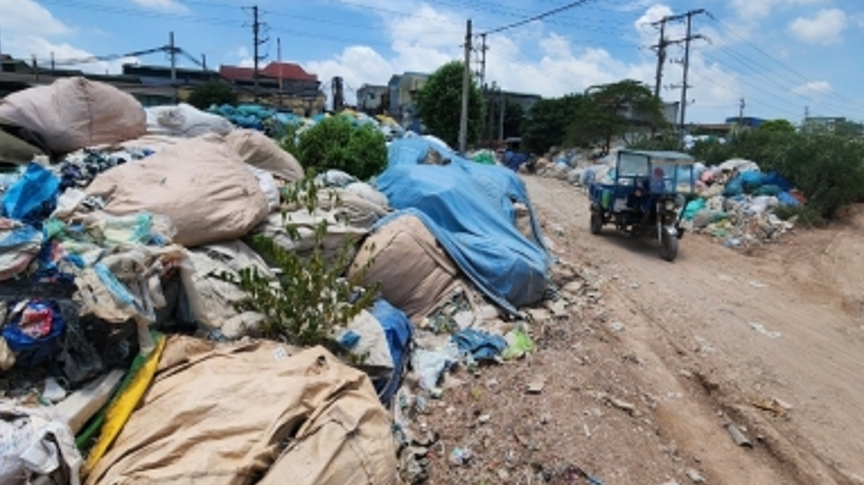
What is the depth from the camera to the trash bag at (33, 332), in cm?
214.6
